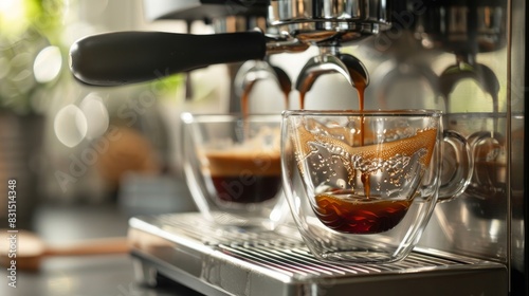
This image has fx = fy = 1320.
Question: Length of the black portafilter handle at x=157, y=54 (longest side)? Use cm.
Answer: 10.7

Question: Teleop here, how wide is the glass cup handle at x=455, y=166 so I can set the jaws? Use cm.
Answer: 1.7

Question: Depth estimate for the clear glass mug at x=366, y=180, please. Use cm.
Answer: 70.6

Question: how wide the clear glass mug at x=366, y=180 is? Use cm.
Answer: 8.2

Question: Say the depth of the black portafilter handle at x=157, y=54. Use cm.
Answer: 72.6

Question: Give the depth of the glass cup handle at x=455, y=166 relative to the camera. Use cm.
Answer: 74.2

